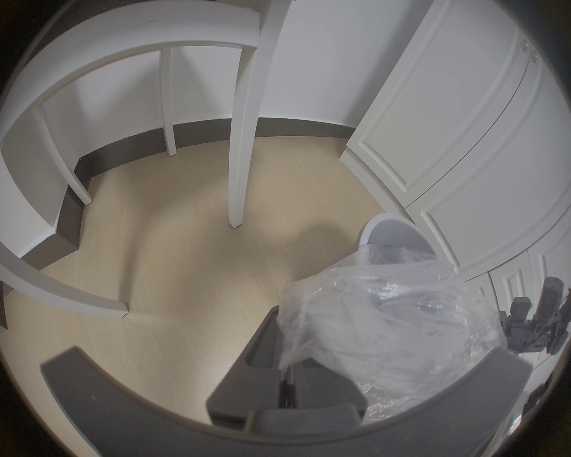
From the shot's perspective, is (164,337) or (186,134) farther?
(186,134)

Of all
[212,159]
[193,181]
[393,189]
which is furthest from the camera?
[393,189]

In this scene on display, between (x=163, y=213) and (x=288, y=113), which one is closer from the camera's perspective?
(x=163, y=213)

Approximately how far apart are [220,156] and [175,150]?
0.542 feet

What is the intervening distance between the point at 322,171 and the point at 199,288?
60.4 centimetres

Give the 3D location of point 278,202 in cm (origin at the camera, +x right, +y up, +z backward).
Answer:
(-2.2, 8.2, -46.2)

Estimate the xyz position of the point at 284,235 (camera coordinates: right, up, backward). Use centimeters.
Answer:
(-0.2, -1.8, -41.0)

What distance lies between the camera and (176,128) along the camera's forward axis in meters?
0.39

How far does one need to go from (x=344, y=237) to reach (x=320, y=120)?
65.6 cm

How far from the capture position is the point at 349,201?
575mm

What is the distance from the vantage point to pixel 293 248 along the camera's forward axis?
39.9 cm

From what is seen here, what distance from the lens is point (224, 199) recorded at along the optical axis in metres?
0.41

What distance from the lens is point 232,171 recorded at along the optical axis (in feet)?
0.78

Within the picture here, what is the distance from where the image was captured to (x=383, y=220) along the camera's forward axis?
0.613ft

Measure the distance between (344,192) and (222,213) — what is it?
474mm

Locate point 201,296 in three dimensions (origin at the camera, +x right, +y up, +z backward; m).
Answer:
(-0.174, -0.139, -0.277)

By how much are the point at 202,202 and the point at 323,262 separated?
1.211 ft

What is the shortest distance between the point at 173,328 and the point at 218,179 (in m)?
0.41

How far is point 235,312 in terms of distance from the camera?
11.14 inches

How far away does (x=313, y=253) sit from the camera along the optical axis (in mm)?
411

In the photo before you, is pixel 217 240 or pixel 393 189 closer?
pixel 217 240

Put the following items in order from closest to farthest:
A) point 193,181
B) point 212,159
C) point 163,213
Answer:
point 163,213
point 193,181
point 212,159

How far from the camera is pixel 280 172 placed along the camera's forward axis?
0.54 metres
